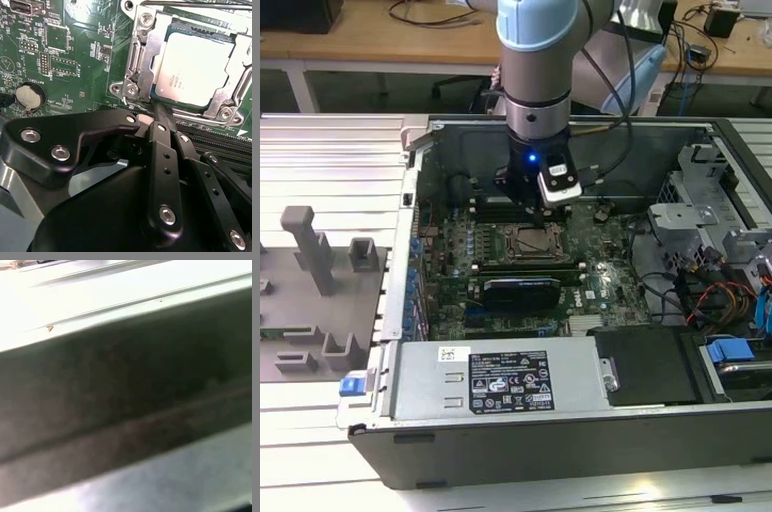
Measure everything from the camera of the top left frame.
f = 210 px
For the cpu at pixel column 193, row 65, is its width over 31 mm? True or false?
True.
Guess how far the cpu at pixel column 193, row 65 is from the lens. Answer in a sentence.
The estimated depth of the cpu at pixel column 193, row 65 from the camera is 13.4 cm.
